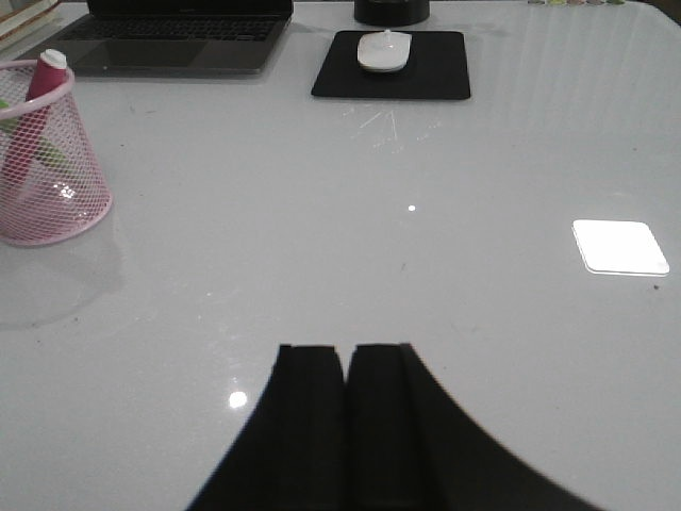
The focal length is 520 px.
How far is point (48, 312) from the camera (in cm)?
31.9
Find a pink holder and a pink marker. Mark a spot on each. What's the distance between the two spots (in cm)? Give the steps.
Pink holder: pixel (47, 181), depth: about 34.6 cm
Pink marker: pixel (47, 78), depth: about 32.5 cm
Difference across the image: about 6.2 cm
Depth difference = 34.6 - 32.5 = 2.1 cm
Straight-line distance = sqrt(difference across the image^2 + depth difference^2) = sqrt(6.2^2 + 2.1^2) = 6.5 cm
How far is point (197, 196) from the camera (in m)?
0.410
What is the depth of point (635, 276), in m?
0.327
